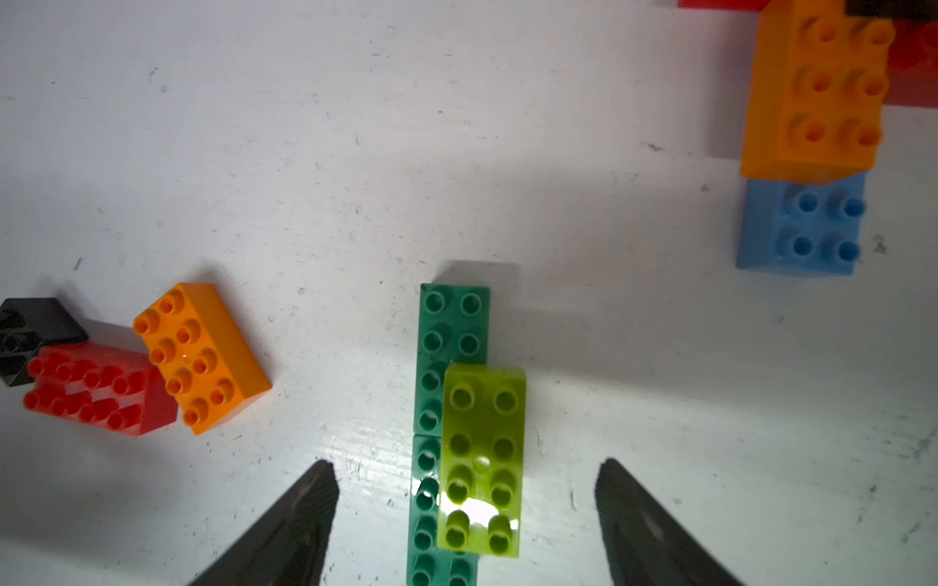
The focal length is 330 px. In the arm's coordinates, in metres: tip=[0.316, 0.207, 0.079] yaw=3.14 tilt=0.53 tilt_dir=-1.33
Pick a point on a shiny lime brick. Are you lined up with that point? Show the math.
Shiny lime brick: at (482, 457)
Spot straight below the gripper: (478, 437)
Error right in the picture: about 0.001 m
Error up in the picture: about -0.007 m
Picture right, in the arm's axes = (cos(yaw), sin(yaw)) = (cos(3.14), sin(3.14)) = (-1.000, 0.002)
Picture up, in the arm's axes = (-sin(yaw), cos(yaw)) = (-0.002, -1.000)
Move = error right * picture right + error up * picture up = 0.001 * (-1.000, 0.002) + (-0.007) * (-0.002, -1.000) = (-0.001, 0.007) m
Goal = tip + move = (0.316, 0.207) + (-0.001, 0.007) = (0.315, 0.214) m
Distance to move = sqrt((-0.001)^2 + 0.007^2) = 0.007 m
Lined up (within 0.02 m)? 0.007 < 0.02, so yes
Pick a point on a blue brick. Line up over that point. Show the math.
Blue brick: at (801, 228)
Spot straight below the gripper: (478, 437)
Error right in the picture: about 0.128 m
Error up in the picture: about 0.076 m
Picture right, in the arm's axes = (cos(yaw), sin(yaw)) = (cos(3.14), sin(3.14)) = (-1.000, 0.002)
Picture up, in the arm's axes = (-sin(yaw), cos(yaw)) = (-0.002, -1.000)
Move = error right * picture right + error up * picture up = 0.128 * (-1.000, 0.002) + 0.076 * (-0.002, -1.000) = (-0.128, -0.076) m
Goal = tip + move = (0.316, 0.207) + (-0.128, -0.076) = (0.188, 0.131) m
Distance to move = sqrt((-0.128)^2 + (-0.076)^2) = 0.149 m
Lined up to begin with (within 0.02 m)? 0.149 >= 0.02, so no
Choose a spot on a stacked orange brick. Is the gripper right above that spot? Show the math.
Stacked orange brick: at (817, 86)
Spot straight below the gripper: (478, 437)
Error right in the picture: about 0.119 m
Error up in the picture: about 0.118 m
Picture right, in the arm's axes = (cos(yaw), sin(yaw)) = (cos(3.14), sin(3.14)) = (-1.000, 0.002)
Picture up, in the arm's axes = (-sin(yaw), cos(yaw)) = (-0.002, -1.000)
Move = error right * picture right + error up * picture up = 0.119 * (-1.000, 0.002) + 0.118 * (-0.002, -1.000) = (-0.119, -0.118) m
Goal = tip + move = (0.316, 0.207) + (-0.119, -0.118) = (0.197, 0.089) m
Distance to move = sqrt((-0.119)^2 + (-0.118)^2) = 0.168 m
Lined up (within 0.02 m)? 0.168 >= 0.02, so no
